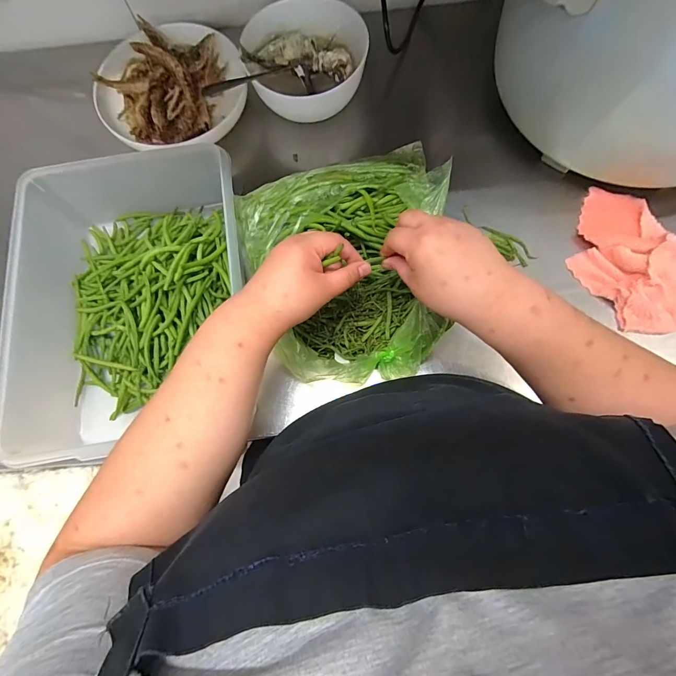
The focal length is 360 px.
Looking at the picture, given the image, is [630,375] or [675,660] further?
[630,375]

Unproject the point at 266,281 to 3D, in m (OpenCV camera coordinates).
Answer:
(-0.064, -0.051, 0.318)

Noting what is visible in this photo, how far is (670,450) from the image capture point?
0.590 ft

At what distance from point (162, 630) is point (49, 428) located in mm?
366

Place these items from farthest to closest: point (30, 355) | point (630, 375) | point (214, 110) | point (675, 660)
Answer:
1. point (214, 110)
2. point (30, 355)
3. point (630, 375)
4. point (675, 660)

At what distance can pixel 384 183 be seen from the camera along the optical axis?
16.54 inches

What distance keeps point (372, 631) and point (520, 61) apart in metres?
0.637

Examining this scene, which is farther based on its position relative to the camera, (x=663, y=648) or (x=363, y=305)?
(x=363, y=305)

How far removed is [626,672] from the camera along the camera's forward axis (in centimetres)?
11.4

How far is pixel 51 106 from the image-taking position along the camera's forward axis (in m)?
0.703

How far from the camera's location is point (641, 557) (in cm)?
13.9

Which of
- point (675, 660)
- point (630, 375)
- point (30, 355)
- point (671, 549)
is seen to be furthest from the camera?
point (30, 355)

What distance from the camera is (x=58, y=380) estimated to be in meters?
0.441

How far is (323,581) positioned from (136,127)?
64.5 cm

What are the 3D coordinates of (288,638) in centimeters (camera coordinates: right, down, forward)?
(-2.1, 12.7, 15.0)

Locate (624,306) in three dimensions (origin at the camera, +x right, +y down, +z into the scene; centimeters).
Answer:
(37.5, -4.1, 46.5)

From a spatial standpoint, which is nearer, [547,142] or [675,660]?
[675,660]

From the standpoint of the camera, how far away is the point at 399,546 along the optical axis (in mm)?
172

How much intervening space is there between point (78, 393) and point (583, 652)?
1.783ft

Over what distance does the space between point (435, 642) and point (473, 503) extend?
6.1cm

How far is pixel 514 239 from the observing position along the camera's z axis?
50.5 cm

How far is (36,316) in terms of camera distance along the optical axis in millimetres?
429

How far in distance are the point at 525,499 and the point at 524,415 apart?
6.1 cm
